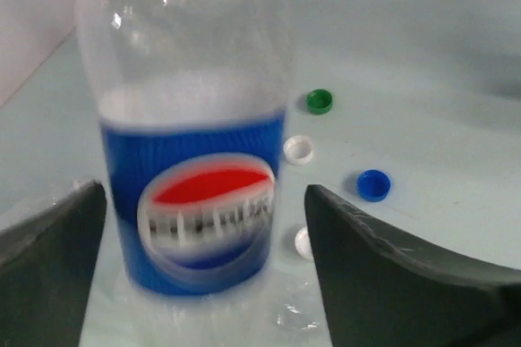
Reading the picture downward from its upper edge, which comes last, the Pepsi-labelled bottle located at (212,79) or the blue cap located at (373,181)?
the blue cap

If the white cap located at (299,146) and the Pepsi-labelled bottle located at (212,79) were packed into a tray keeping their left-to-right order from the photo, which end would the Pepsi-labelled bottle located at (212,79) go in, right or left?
left

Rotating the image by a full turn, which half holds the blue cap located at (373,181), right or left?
right

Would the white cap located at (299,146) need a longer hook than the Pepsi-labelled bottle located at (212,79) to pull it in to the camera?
yes

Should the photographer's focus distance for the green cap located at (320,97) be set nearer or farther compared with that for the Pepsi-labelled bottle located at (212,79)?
farther

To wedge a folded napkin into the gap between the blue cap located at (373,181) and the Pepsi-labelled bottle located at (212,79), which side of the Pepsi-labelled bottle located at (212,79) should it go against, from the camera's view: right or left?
right

